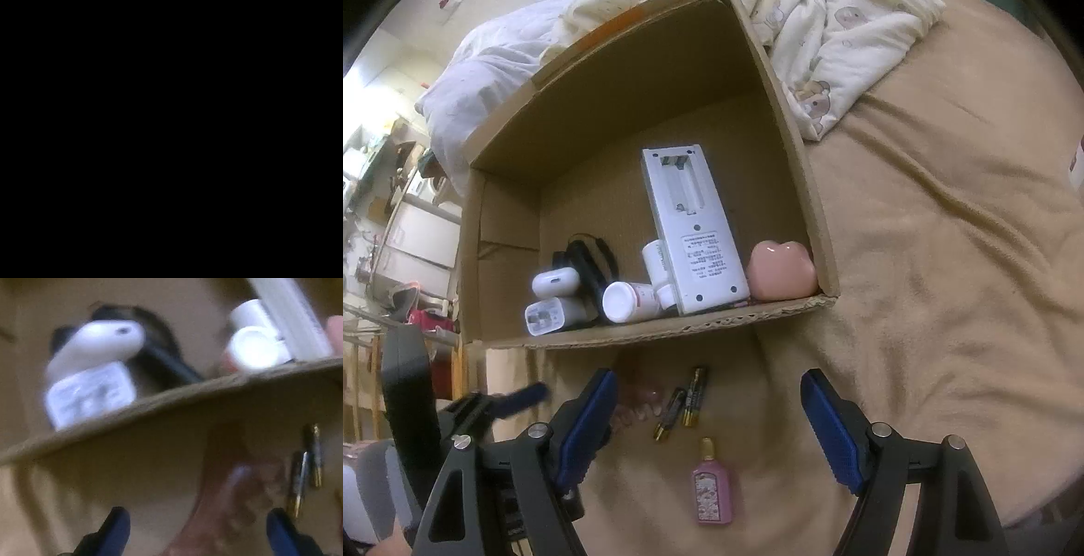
Pixel <126, 359> appears at a camera distance of 0.12 meters.
Relative to the camera, pixel <321, 375> sits at a depth of 0.15 meters.
As the crow flies, pixel <158, 418> to pixel <67, 514> is 0.08 meters.
Pixel <339, 286> has a depth from the camera of 0.16 meters.
The camera sees pixel <67, 514> at a depth of 0.13 meters.
Pixel <328, 408> appears at a camera distance of 0.14 meters.
